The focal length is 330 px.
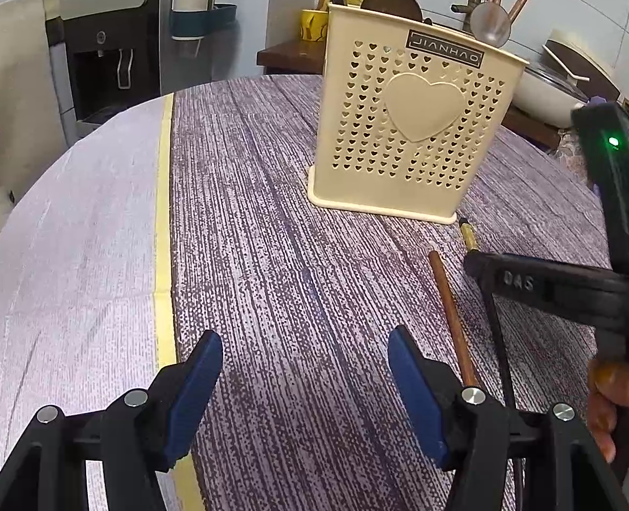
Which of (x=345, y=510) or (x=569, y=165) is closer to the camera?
(x=345, y=510)

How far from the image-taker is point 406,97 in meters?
0.19

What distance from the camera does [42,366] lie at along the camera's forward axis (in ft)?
0.43

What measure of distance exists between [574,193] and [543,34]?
2.844 ft

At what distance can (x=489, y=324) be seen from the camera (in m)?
0.20

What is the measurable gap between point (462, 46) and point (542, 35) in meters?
1.12

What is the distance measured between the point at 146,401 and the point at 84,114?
95.2 centimetres

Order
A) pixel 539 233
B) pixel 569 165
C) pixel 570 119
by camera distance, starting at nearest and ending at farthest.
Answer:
pixel 539 233 < pixel 570 119 < pixel 569 165

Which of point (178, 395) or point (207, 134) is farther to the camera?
point (207, 134)

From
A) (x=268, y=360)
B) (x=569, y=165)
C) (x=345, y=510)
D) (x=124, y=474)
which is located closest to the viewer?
(x=124, y=474)

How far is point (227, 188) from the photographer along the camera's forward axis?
263 mm

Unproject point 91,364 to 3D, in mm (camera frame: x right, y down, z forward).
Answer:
(-121, 60, 141)

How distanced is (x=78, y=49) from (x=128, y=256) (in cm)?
76.7

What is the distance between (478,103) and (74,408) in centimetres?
30.6

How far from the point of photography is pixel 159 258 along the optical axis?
0.656ft

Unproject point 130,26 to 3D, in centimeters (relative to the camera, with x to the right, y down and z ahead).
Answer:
(-39.0, -48.7, 48.8)

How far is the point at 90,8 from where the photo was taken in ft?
1.47

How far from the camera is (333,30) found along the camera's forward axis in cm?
16.2

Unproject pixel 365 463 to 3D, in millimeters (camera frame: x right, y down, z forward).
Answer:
(25, 99, 132)

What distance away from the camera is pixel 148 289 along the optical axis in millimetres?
182

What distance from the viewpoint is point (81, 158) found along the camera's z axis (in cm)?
27.1

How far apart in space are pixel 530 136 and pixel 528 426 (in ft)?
2.67

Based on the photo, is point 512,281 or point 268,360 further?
point 268,360
